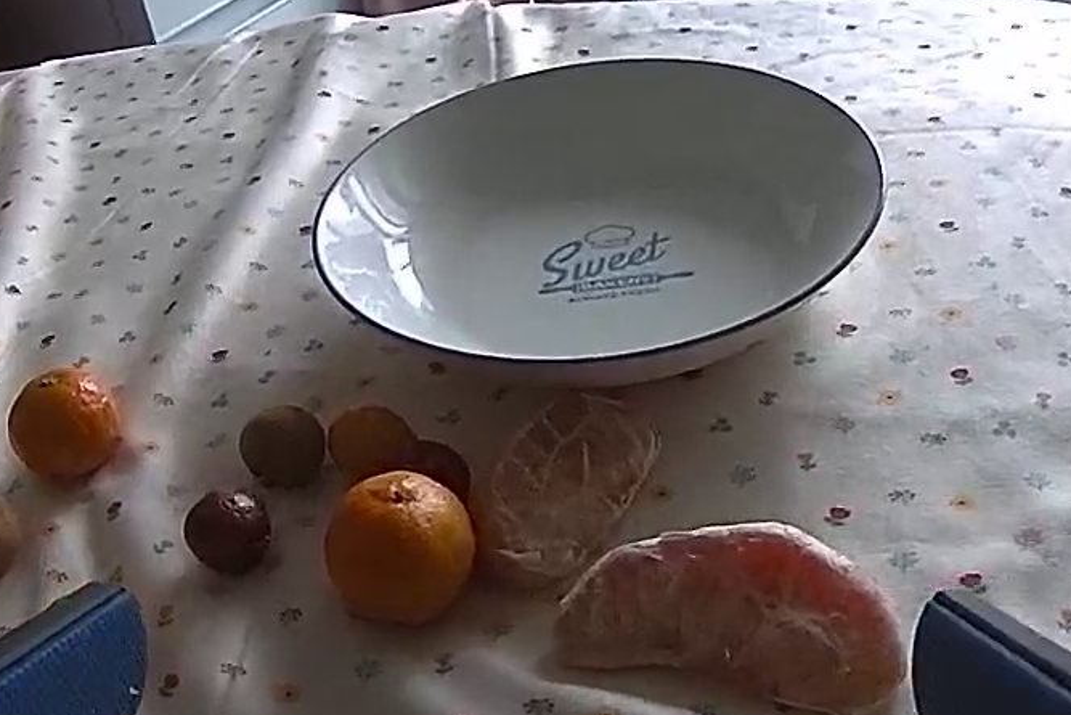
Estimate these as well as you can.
1. Nudging the peeled pomelo segment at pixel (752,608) so it sits further from the image's vertical centre line means moving it which way, left or right?
right
2. Suppose a fan blew on the peeled pomelo segment from the side that faces away from the centre of the picture. Which way would it get pushed, left or right?
left
